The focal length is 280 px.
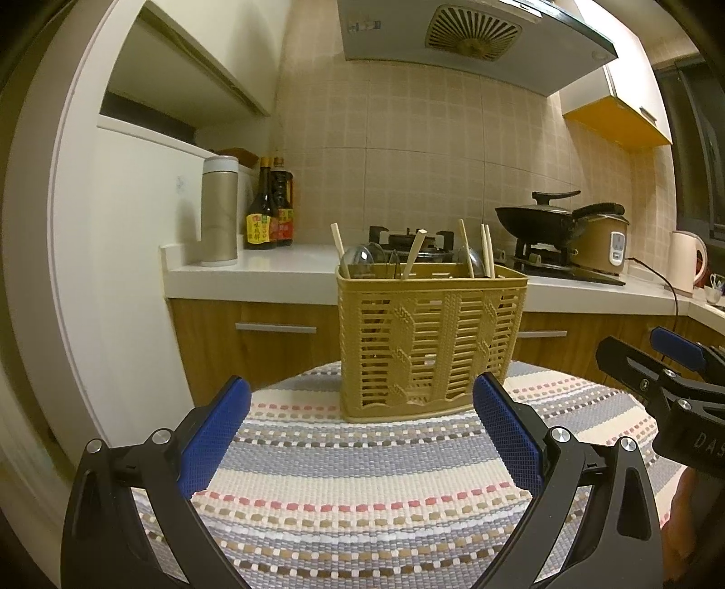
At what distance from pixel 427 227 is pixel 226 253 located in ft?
2.32

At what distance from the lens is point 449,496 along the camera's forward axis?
0.17 meters

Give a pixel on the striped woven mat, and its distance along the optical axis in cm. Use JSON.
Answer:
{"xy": [362, 489], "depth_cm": 17.8}

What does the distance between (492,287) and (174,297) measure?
492mm

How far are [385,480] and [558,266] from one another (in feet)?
2.35

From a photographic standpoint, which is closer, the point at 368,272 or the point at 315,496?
the point at 315,496

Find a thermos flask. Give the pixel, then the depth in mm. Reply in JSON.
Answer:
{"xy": [219, 210], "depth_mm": 419}

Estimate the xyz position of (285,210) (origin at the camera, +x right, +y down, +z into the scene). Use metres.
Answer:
(-0.236, -0.270, 0.790)

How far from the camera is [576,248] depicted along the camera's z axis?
0.82 metres

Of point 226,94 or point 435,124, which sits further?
point 435,124

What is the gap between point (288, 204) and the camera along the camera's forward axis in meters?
0.81

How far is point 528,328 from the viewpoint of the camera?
1.438 ft

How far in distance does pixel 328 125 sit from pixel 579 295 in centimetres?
91.9

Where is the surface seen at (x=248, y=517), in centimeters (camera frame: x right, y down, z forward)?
(-8.2, 15.6, 14.1)

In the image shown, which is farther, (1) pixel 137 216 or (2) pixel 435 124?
(2) pixel 435 124

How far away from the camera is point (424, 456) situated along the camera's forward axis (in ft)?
0.69

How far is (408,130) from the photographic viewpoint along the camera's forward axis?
85.4cm

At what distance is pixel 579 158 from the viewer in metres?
0.84

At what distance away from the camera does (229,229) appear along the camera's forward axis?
1.438 ft
